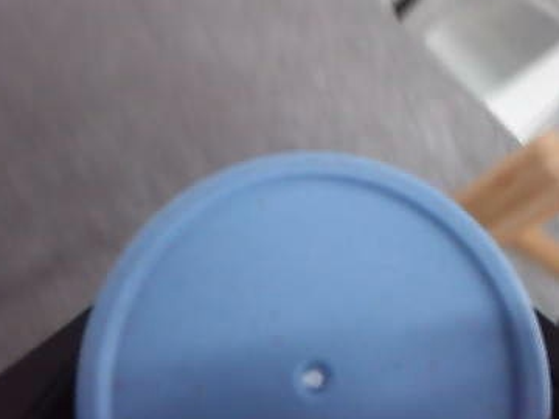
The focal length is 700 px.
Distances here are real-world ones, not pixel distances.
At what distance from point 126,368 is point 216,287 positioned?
0.51 inches

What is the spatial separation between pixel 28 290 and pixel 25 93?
0.556 feet

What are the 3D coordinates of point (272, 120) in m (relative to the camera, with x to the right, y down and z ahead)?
(-0.007, -0.090, 0.707)

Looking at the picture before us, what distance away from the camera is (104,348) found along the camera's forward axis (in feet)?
0.26

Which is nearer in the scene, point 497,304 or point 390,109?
point 497,304

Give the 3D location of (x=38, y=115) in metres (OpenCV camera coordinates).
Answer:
(-0.189, -0.074, 0.555)

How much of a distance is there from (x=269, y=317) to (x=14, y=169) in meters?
0.48

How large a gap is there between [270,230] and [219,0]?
728mm

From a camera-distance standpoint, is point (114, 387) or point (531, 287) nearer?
point (114, 387)

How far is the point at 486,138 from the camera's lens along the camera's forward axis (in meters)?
0.92

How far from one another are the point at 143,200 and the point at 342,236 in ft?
1.63

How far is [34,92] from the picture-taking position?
56.5cm

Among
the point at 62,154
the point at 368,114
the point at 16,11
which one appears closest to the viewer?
the point at 62,154

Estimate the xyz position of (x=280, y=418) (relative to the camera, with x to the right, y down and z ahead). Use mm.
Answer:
(0, 23, 80)

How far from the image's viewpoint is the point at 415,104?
87.1cm

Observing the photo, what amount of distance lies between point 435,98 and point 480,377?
85.8 centimetres

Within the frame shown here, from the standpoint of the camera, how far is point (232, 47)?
73.5cm

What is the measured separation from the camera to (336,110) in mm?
775

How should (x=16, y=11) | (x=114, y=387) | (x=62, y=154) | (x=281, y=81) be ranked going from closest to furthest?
(x=114, y=387)
(x=62, y=154)
(x=16, y=11)
(x=281, y=81)

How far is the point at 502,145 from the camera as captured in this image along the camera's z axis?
0.93 meters

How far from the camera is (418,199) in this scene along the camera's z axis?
86 millimetres

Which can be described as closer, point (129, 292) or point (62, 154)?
point (129, 292)

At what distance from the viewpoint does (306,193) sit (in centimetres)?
8.5
